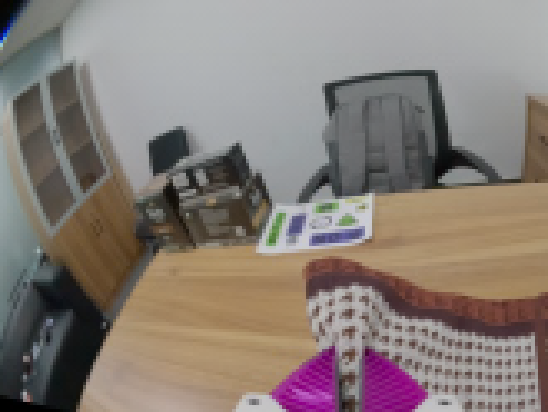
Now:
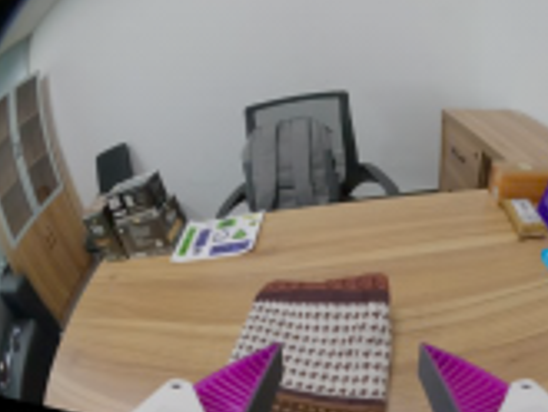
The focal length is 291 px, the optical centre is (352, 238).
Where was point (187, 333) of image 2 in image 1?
[292, 350]
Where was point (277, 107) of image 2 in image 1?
[361, 84]
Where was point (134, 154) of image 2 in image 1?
[191, 137]
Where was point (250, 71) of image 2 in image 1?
[320, 50]
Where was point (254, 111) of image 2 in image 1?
[334, 88]
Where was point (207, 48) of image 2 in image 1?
[270, 27]
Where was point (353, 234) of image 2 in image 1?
[488, 223]
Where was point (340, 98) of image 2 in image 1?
[429, 77]
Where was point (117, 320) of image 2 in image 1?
[184, 327]
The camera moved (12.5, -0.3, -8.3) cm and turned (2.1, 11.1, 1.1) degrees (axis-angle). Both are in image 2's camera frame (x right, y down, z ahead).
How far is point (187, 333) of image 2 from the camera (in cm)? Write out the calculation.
Match in image 1: (292, 350)
Lens distortion: too large to triangulate
Depth ≈ 37.5 cm
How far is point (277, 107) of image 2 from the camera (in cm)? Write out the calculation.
Match in image 1: (361, 84)
Lens distortion: too large to triangulate
Depth ≈ 101.7 cm
